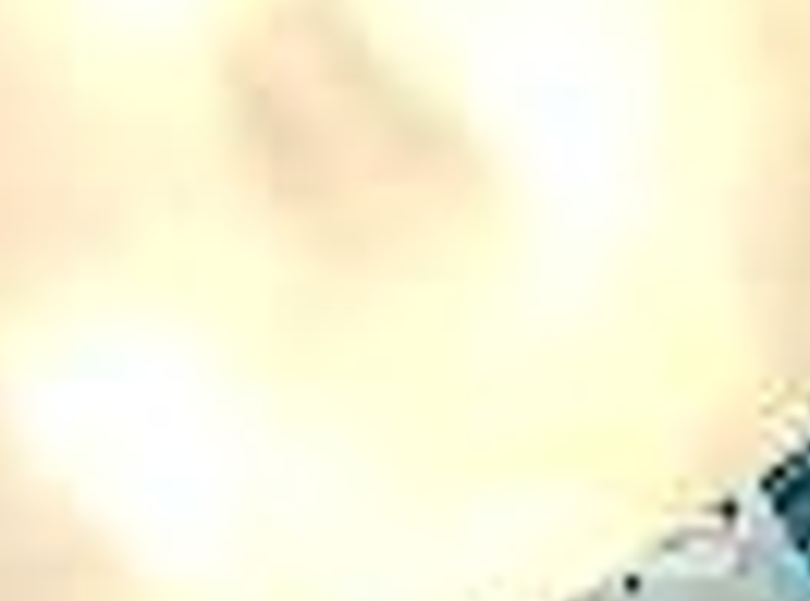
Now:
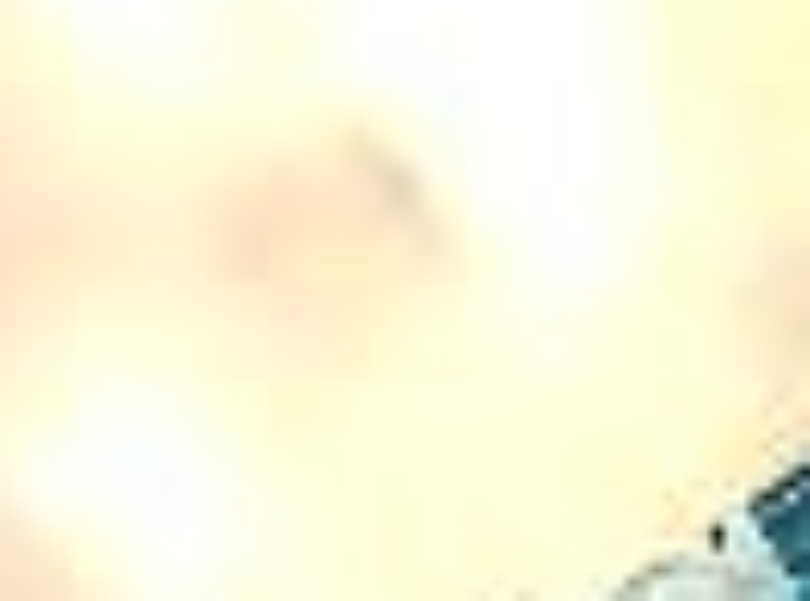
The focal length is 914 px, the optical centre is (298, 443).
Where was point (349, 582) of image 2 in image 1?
[348, 563]
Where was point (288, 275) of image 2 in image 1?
[280, 254]
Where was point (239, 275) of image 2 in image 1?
[229, 255]
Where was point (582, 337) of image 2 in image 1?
[586, 314]
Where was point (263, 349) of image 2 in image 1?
[256, 330]
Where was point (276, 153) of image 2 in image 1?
[265, 127]
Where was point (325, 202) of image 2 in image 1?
[317, 178]
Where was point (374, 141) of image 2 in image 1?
[368, 113]
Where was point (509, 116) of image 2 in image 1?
[510, 85]
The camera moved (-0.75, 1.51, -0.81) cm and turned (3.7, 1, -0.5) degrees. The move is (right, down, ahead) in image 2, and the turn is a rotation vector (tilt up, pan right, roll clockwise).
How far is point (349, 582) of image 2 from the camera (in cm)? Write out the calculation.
Same point in image 1: (348, 563)
Lens distortion: small
Without the rotation = (348, 563) rotated by (-3.7, -1, 0.5) degrees = (331, 624)
Shift in y = 624 − 582 = 42 px
Pixels from centre = 624 − 443 = 181 px
Depth = (focal length × move down − pixels from centre × move ahead) ÷ shift = (914 × 1.51 − 181 × (-0.81)) ÷ 42 = (1380.14 − (-146.61)) ÷ 42 = 1526.75 ÷ 42 = 36.4 cm
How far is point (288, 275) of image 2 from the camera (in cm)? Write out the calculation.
Same point in image 1: (280, 254)
Lens distortion: small
Without the rotation = (280, 254) rotated by (-3.7, -1, 0.5) degrees = (266, 315)
Shift in y = 315 − 275 = 40 px
Pixels from centre = 315 − 443 = -128 px
Depth = (focal length × move down − pixels from centre × move ahead) ÷ shift = (914 × 1.51 − (-128) × (-0.81)) ÷ 40 = (1380.14 − 103.68) ÷ 40 = 1276.46 ÷ 40 = 31.9 cm
